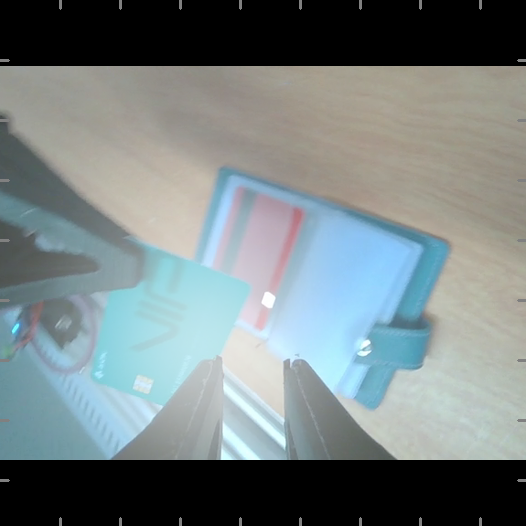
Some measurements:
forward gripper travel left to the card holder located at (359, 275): 10 centimetres
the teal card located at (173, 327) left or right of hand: Left
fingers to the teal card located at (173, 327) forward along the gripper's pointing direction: 5 centimetres
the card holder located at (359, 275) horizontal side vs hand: Right
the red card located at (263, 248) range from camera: 23 centimetres
